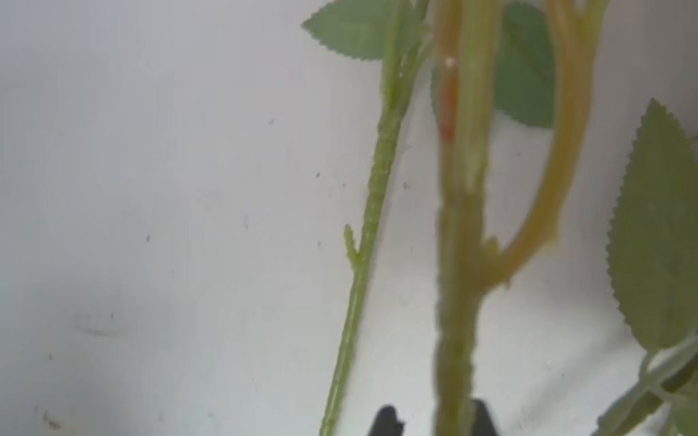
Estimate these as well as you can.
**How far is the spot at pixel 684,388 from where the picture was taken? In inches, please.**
~4.8 in.

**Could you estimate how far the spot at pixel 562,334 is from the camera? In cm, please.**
~13.9 cm.

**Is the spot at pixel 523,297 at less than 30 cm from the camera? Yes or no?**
Yes.

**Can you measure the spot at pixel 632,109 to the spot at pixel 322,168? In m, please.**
~0.107 m.

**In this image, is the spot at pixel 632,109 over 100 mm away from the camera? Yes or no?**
Yes.

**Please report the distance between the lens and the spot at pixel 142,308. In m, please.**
~0.221 m.

